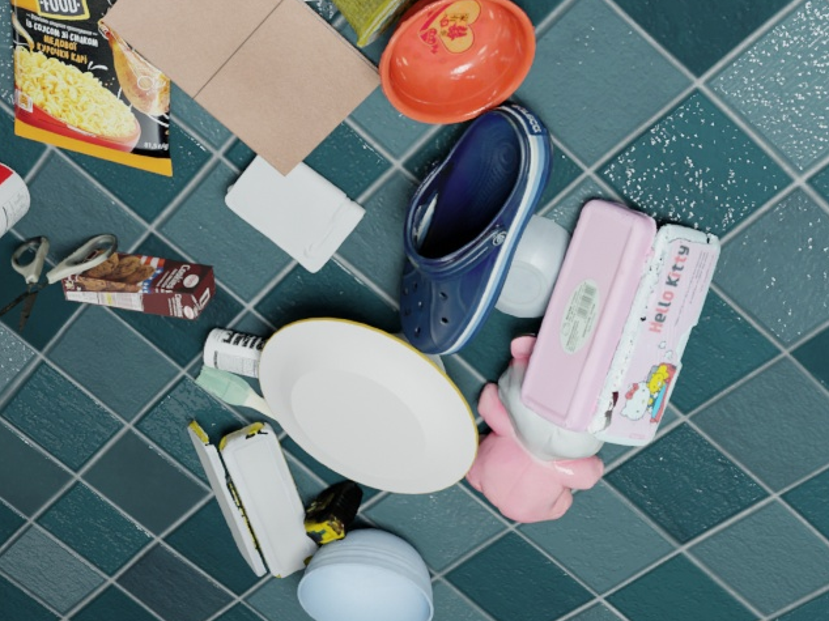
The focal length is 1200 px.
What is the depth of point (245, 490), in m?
1.304
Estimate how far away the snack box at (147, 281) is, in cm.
120.7
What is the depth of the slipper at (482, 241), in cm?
103.8
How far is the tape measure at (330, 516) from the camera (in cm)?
130.6
